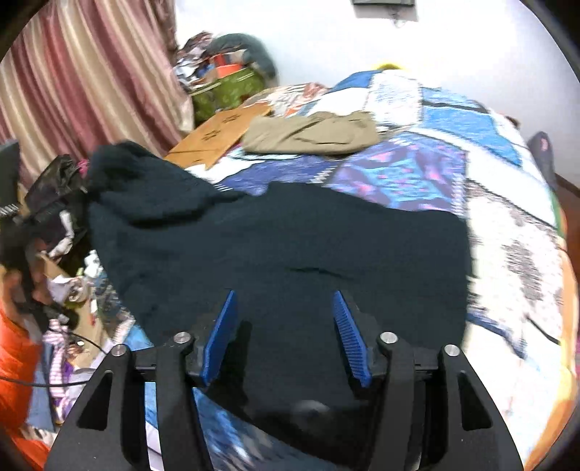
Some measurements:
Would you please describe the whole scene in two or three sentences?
A large black garment is spread over a bed-like surface with a colourful patchwork-style cover, with a tan folded cloth and a flat brown piece lying further back. Two dark gripper fingers with blue strips reach in from the bottom, and a black device and part of an orange sleeve are visible on the left. Striped curtains and a cluttered pile of things can be seen in the background.
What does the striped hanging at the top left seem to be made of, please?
It seems to be made of fabric.
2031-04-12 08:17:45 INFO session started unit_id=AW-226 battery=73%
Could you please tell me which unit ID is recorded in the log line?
The unit ID recorded in the log line is AW-226.
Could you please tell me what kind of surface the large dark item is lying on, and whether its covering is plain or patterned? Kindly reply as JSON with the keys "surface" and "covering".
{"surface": "bed-like surface", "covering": "patterned"}
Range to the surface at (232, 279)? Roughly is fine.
approx. 180 mm
